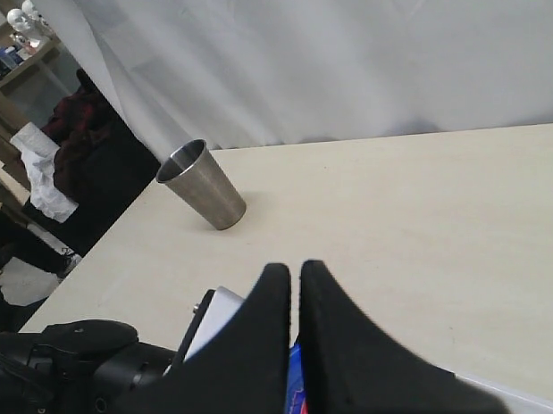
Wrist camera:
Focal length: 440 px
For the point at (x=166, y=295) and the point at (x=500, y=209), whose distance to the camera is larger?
It's the point at (x=166, y=295).
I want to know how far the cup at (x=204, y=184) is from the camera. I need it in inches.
It's about 24.7 inches away.
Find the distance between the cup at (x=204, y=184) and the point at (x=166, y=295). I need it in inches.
Just about 6.7 inches.
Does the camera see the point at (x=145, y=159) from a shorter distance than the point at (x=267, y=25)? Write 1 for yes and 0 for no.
0
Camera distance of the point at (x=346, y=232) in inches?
20.8 inches, roughly.
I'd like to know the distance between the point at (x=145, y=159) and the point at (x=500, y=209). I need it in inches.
Best guess: 30.7 inches.
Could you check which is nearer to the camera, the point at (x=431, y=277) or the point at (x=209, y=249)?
The point at (x=431, y=277) is closer.
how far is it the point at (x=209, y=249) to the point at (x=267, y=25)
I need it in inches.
Somewhere around 12.9 inches.
